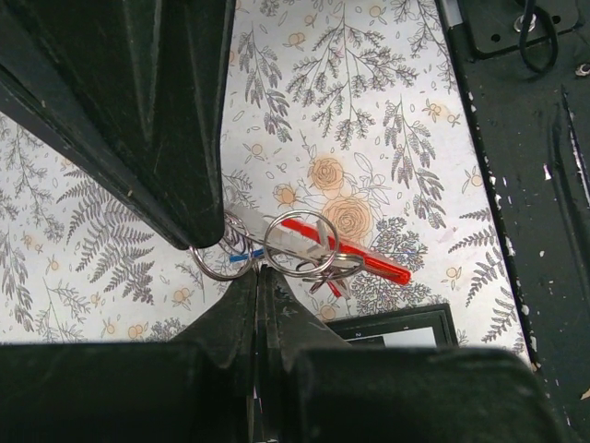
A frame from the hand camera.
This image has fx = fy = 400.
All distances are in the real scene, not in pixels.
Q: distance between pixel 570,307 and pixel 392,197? 0.150 meters.
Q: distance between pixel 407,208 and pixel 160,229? 0.248 meters.
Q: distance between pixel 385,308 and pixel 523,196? 0.133 meters.
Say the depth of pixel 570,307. 0.299 meters.
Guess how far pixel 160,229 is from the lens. 0.110 meters.
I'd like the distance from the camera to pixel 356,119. 0.331 meters.
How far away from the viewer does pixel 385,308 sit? 0.323 meters.
